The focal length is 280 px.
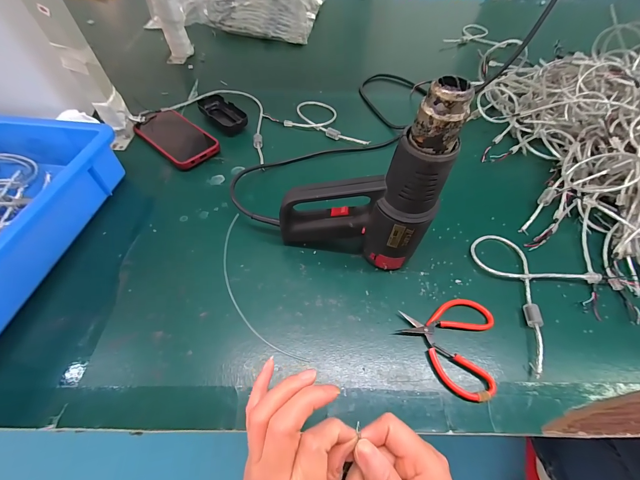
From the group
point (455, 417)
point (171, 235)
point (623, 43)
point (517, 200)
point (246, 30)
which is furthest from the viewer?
point (246, 30)

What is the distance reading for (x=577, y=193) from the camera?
0.433 metres

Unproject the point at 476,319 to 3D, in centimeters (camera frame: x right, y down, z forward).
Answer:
(19.3, 9.8, 34.6)

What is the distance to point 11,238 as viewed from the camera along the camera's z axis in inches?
11.28

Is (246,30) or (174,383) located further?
(246,30)

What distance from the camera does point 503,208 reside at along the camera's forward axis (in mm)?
444

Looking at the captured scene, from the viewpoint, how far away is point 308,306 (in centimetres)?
34.8

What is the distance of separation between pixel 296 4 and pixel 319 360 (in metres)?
0.915

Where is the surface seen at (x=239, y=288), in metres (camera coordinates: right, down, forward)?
(-0.102, 0.061, 0.356)

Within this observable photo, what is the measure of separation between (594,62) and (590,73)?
2.0 centimetres

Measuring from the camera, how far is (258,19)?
0.735 m

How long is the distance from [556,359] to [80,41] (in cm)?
73.9

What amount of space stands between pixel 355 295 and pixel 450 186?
0.851ft

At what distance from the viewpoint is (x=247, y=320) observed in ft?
1.096

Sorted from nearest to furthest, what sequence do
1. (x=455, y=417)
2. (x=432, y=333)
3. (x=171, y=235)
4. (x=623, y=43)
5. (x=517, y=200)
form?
(x=455, y=417), (x=432, y=333), (x=171, y=235), (x=517, y=200), (x=623, y=43)

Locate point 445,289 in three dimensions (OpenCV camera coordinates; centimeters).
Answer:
(16.4, 6.4, 36.6)

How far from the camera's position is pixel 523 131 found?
0.531m

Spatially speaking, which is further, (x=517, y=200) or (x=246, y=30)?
(x=246, y=30)

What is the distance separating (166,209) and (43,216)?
13.7 centimetres

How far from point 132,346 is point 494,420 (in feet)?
1.293

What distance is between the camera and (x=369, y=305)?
1.147 ft

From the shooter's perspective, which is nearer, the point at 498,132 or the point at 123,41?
the point at 498,132

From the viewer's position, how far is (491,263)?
0.388 metres
